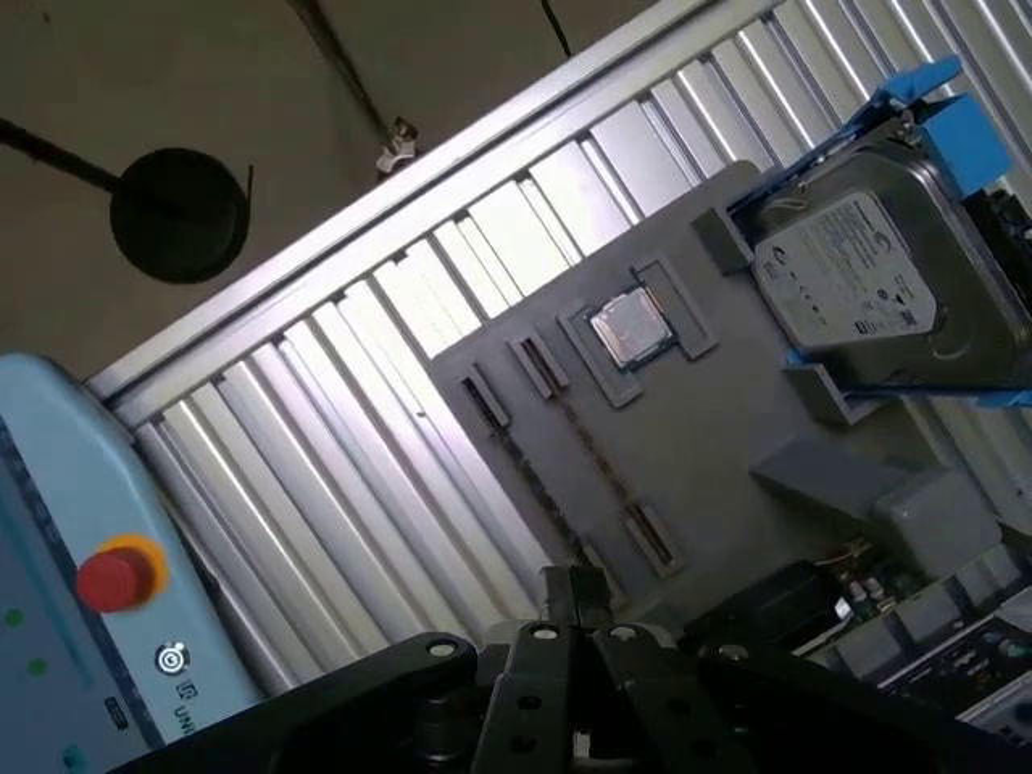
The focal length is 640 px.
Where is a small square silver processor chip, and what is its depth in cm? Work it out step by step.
Position in the image: (632, 329)
Opposite edges: (613, 298), (649, 354)
Size in pixels = √((649 - 613)² + (354 - 298)²) = 67 px
Real size ≈ 3.4 cm
Distance = focal length · real size / size in pixels = 640 · 3.4 / 67 = 32.5 cm
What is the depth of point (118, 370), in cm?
34.2
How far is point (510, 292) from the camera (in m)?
0.346
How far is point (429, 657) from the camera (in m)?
0.109
